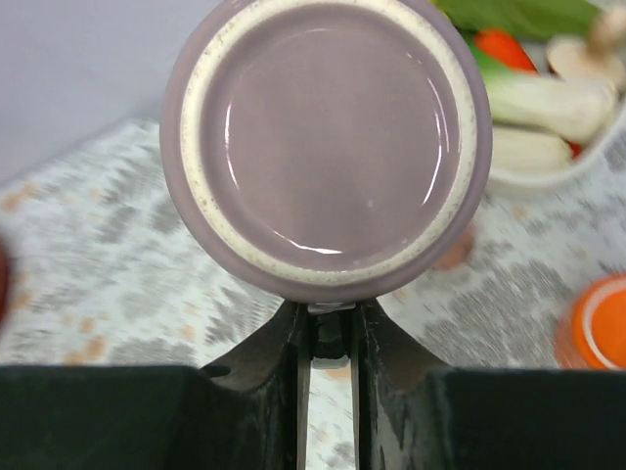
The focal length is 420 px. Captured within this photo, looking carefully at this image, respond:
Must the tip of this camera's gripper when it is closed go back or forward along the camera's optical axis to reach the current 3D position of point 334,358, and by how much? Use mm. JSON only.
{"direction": "back", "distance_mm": 19}

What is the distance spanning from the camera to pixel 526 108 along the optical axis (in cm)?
38.0

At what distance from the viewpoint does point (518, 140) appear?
0.39 meters

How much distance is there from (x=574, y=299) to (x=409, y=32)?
1.179 ft

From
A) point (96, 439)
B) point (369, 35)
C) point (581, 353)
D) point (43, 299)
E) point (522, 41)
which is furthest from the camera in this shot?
point (43, 299)

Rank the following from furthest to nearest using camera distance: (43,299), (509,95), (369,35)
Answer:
(43,299) → (509,95) → (369,35)

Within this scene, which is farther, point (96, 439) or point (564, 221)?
point (564, 221)

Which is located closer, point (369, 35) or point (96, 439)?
point (96, 439)

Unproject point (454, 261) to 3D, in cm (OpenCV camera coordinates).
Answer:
(14.0, 2.7, 41.2)

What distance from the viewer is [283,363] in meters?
0.08

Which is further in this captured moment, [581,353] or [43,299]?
[43,299]

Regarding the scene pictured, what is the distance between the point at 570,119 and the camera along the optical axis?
0.36 m

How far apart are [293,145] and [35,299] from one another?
2.205ft

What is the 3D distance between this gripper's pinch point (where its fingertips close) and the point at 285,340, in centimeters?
5.9

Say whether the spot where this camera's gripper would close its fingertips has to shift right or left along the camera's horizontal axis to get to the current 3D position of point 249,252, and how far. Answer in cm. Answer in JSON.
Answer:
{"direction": "left", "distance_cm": 2.2}

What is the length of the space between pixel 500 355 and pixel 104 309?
491 millimetres

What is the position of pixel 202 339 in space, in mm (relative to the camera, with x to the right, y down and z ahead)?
(-128, 122, 500)

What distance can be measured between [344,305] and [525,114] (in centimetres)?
35.3

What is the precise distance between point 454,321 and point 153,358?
1.163 ft

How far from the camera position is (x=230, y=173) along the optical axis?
10.4 cm

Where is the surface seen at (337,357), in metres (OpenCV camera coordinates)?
(0.008, 0.038, 0.130)

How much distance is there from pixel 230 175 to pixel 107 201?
0.62 meters

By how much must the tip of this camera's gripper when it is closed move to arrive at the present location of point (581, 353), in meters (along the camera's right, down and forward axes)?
(0.182, 0.063, 0.135)

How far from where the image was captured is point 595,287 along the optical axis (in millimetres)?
296

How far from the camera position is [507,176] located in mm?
352

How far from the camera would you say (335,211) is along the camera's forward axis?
105 mm

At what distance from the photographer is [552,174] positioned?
0.34m
